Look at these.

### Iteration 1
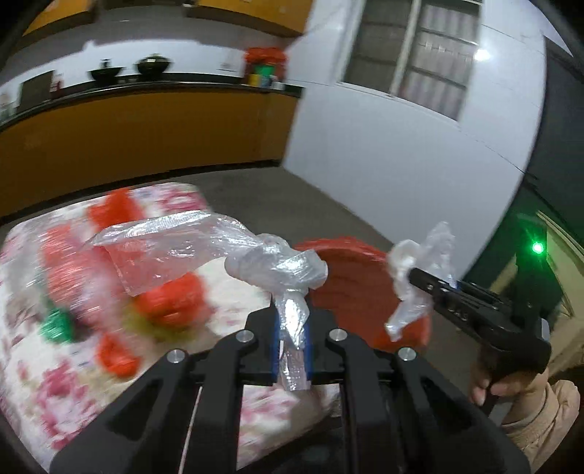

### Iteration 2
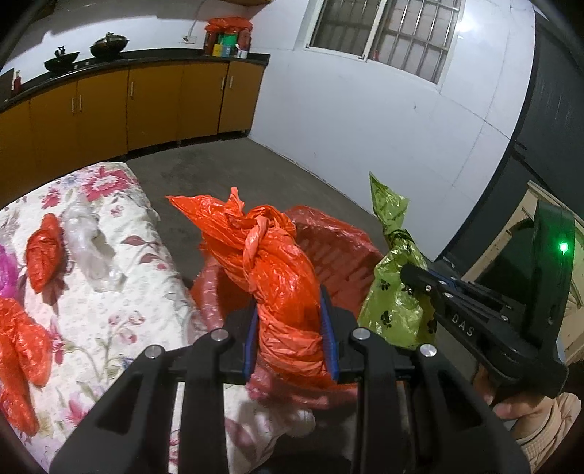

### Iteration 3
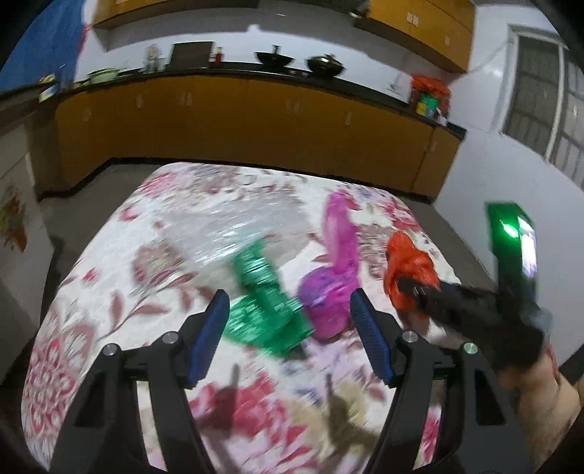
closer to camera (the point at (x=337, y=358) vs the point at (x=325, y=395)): the point at (x=325, y=395)
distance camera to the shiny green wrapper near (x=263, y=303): 19.1 centimeters
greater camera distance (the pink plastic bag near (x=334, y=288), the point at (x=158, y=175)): the point at (x=158, y=175)
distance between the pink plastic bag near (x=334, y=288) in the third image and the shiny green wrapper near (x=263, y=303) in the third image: 6.3 centimeters
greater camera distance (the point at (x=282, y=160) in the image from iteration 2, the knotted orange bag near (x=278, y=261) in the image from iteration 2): the point at (x=282, y=160) in the image from iteration 2
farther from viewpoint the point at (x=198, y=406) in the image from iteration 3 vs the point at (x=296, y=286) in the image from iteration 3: the point at (x=296, y=286) in the image from iteration 3
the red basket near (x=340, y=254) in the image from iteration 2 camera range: 37.9 centimeters
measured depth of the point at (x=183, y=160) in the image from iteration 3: 152.2 centimeters
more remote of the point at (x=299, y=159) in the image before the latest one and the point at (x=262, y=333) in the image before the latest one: the point at (x=299, y=159) in the image before the latest one
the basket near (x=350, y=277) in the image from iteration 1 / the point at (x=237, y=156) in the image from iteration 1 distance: 170.6 centimeters
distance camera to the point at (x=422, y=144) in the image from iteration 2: 105.8 centimeters
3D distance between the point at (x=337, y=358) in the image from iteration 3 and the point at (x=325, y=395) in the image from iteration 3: 3.8 centimeters
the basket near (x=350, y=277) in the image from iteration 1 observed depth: 48.9 centimeters
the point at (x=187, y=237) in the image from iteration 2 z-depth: 93.9 centimeters
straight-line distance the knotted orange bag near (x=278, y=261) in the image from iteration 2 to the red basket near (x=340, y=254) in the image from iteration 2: 28.6 centimeters
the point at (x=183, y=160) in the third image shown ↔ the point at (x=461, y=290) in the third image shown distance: 180.4 centimeters
